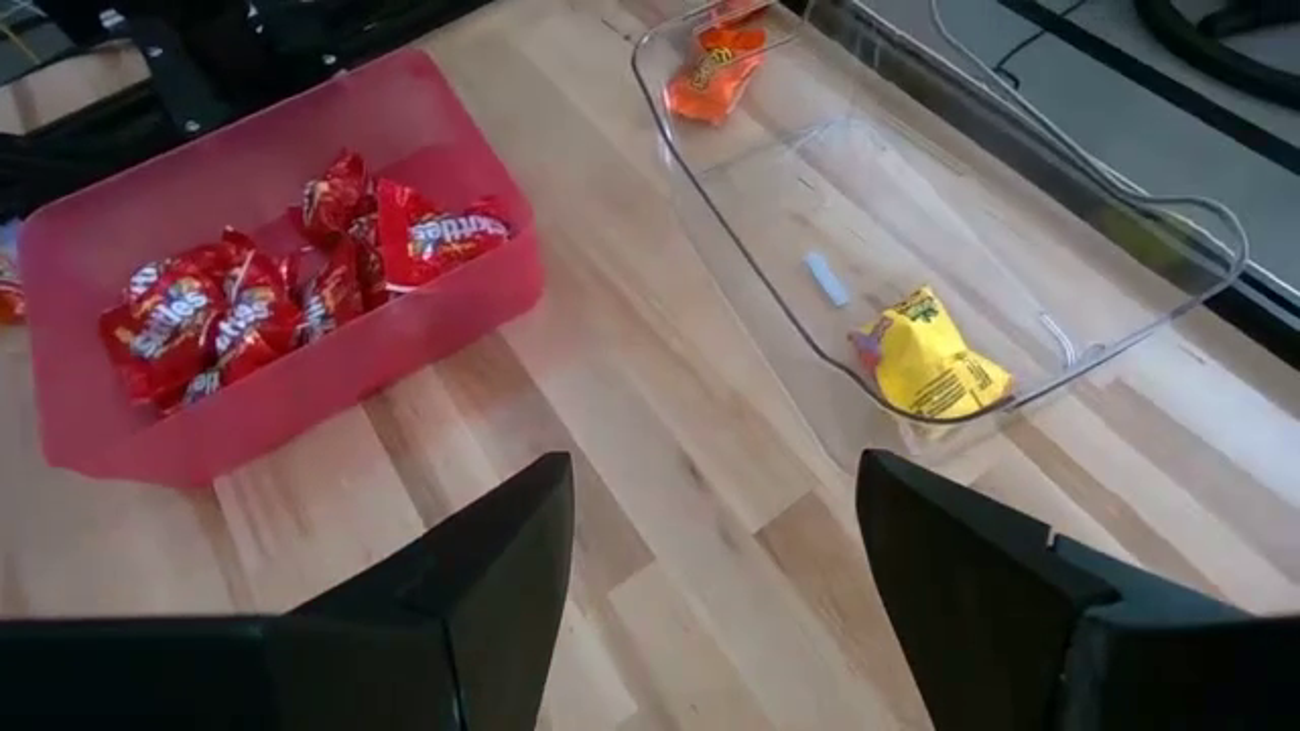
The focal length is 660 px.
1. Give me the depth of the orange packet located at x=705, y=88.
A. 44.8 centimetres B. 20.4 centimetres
A
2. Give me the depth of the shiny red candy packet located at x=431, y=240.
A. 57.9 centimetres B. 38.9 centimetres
B
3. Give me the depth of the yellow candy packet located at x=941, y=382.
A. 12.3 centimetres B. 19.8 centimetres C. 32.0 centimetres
C
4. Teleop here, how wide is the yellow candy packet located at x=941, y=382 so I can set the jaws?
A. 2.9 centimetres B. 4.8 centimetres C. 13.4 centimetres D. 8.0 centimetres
B
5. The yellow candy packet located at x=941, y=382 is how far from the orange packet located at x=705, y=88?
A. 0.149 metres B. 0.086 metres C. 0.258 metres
C
